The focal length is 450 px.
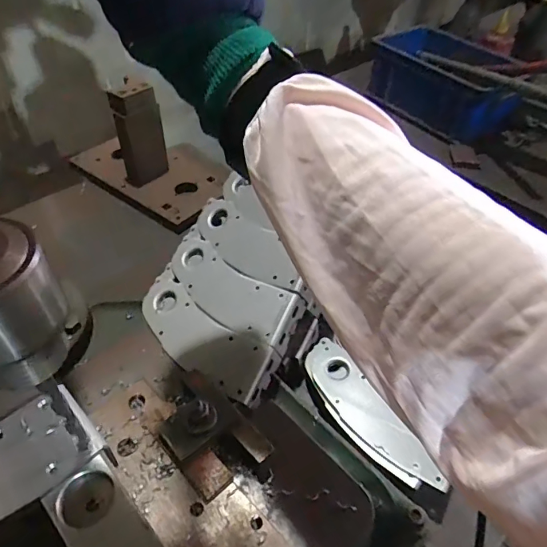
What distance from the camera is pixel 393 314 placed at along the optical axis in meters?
0.205

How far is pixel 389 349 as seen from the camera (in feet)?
0.697

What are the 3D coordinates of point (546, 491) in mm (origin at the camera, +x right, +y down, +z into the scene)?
(100, 80, 165)

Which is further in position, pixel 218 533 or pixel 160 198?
pixel 160 198

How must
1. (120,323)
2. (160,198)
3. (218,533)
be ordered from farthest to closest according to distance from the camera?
1. (160,198)
2. (120,323)
3. (218,533)

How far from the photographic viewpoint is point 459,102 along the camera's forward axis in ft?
2.898

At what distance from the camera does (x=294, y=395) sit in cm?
48.1

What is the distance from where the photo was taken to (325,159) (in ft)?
0.700

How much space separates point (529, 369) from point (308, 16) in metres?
1.510

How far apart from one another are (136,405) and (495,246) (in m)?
0.341

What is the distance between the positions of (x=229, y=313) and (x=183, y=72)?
28.4 centimetres

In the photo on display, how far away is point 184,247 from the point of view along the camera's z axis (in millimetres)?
550

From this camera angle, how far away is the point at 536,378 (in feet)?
0.554

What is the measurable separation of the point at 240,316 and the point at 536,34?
3.292ft

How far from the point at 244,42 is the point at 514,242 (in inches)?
6.29

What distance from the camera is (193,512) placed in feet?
1.149

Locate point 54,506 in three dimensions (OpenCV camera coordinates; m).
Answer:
(-0.128, 0.136, 0.263)

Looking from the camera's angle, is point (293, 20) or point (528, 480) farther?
point (293, 20)

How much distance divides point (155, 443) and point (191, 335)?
0.126 m

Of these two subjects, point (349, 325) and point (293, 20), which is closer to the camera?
point (349, 325)

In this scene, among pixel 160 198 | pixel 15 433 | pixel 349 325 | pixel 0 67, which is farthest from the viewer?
pixel 0 67

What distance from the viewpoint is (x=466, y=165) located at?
35.14 inches

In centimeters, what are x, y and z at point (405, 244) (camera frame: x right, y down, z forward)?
(5.7, -1.3, 19.3)
